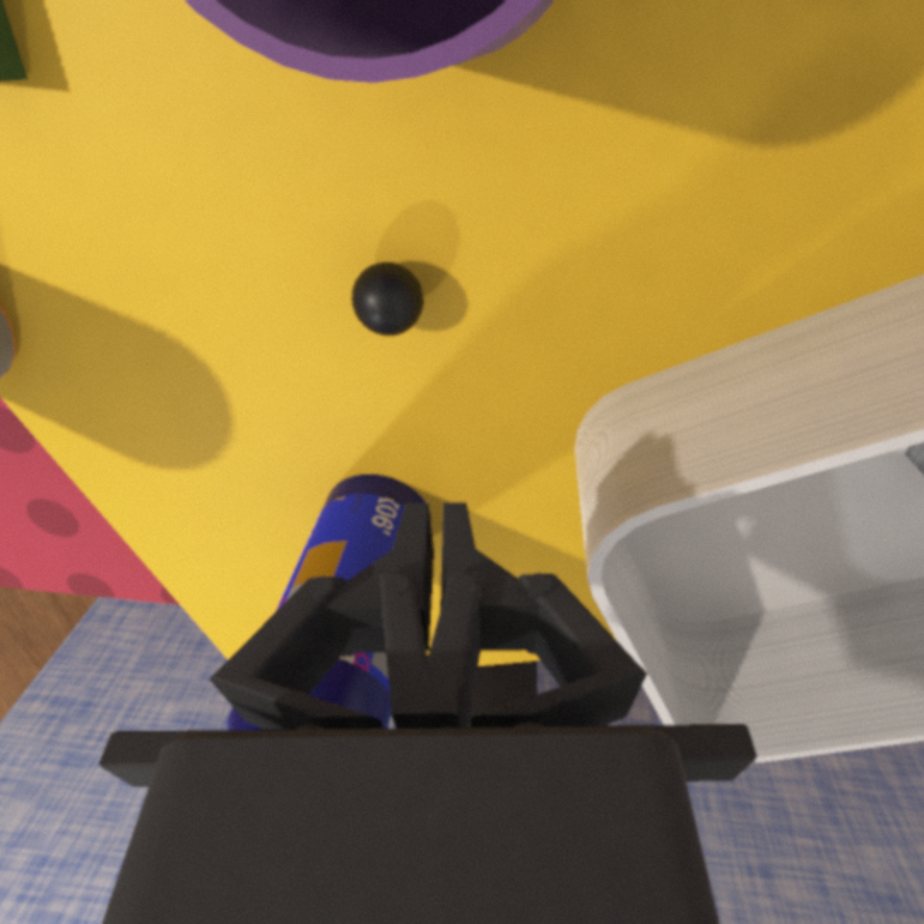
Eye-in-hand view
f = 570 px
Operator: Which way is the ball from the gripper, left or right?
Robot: Left
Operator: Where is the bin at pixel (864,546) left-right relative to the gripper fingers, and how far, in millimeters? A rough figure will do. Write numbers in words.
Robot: Right one hundred ninety-one millimetres
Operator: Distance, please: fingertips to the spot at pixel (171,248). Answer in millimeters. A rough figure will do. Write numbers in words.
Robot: One hundred sixty millimetres
